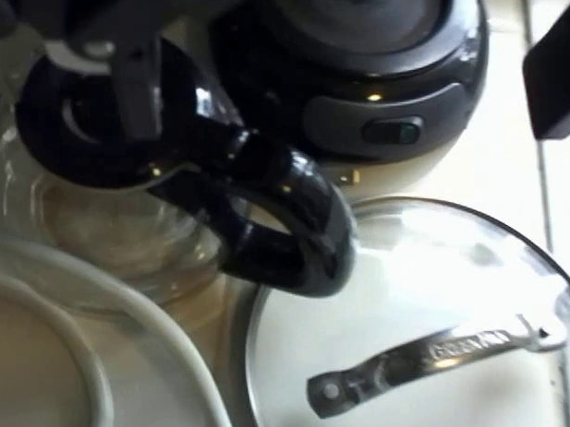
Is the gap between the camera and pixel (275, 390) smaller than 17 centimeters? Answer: No.
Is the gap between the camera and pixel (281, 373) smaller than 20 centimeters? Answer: No.
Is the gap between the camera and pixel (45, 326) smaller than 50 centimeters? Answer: Yes.
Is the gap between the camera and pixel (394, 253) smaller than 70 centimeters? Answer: Yes.
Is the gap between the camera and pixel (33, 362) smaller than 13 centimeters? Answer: No.
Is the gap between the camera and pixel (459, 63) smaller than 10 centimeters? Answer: No.
